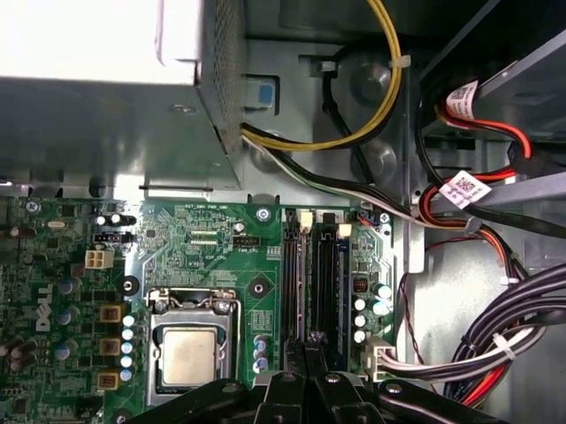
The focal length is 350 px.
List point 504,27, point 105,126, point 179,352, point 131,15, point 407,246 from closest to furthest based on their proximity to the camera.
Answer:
1. point 131,15
2. point 105,126
3. point 504,27
4. point 179,352
5. point 407,246

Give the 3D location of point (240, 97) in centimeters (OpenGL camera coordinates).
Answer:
(-2.1, 6.1, -17.8)

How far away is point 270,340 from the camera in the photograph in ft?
0.67

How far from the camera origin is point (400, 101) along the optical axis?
0.23m

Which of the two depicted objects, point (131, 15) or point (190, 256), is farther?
point (190, 256)

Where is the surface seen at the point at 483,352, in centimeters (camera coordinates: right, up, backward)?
(9.4, -6.3, -16.1)

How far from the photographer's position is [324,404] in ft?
0.29

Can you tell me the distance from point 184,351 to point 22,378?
0.301 ft

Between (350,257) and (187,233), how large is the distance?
0.10 m

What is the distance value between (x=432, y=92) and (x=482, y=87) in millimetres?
24

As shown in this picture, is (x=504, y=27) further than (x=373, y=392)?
Yes

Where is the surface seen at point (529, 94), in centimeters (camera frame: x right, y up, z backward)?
(11.1, 5.5, -15.5)

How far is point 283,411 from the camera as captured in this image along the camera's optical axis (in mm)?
84

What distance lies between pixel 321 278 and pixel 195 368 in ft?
0.28

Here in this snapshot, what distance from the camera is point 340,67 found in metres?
0.23

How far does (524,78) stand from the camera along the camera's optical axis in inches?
5.48

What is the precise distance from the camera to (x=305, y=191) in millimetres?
219

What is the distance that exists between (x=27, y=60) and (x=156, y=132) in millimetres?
36

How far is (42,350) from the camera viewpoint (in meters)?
0.20

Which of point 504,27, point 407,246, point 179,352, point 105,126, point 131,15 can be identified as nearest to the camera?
point 131,15

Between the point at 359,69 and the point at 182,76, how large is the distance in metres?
0.19

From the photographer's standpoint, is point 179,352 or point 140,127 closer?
point 140,127

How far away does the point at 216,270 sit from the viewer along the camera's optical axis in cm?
20.5
